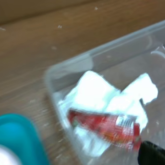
How long is a straight line from the fingertips to the red wrapper at (104, 126)?
20.0 cm from the fingertips.
